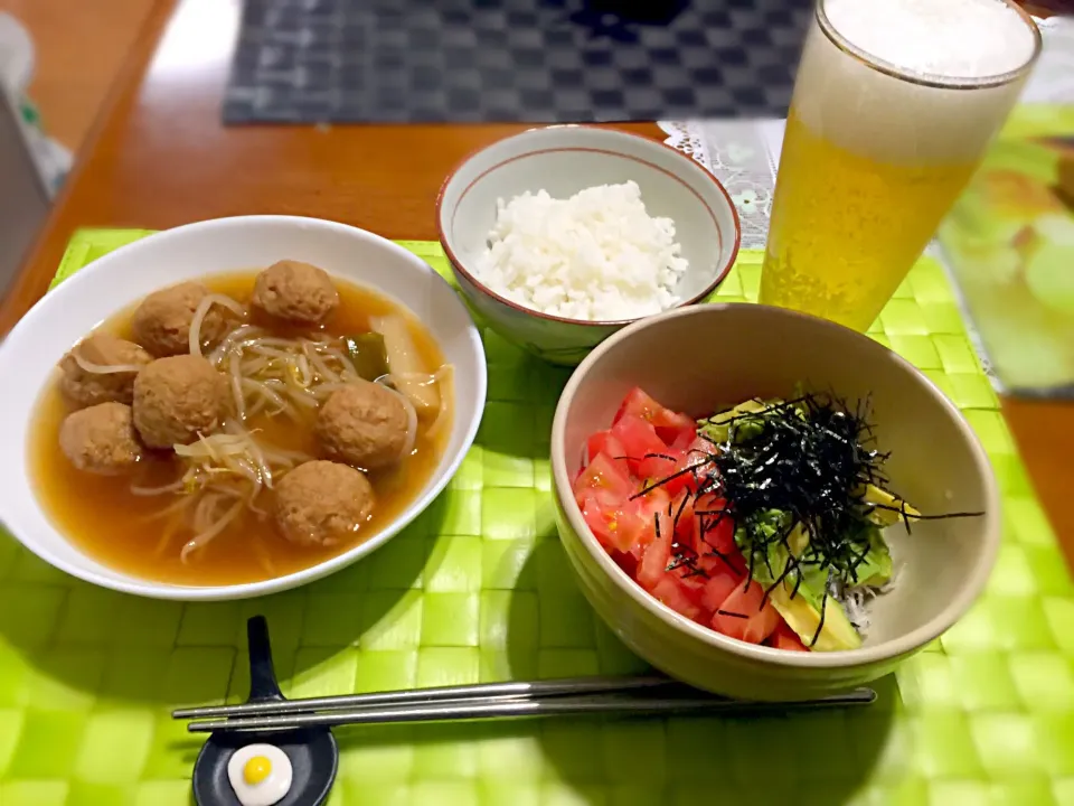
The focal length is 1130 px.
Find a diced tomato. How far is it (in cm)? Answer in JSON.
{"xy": [655, 415], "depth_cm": 39.9}
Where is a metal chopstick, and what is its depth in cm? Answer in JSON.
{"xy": [528, 711], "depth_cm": 35.6}
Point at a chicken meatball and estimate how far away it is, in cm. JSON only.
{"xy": [322, 503], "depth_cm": 39.2}
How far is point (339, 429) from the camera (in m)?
0.41
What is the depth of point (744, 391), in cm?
41.2
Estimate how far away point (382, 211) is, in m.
0.56
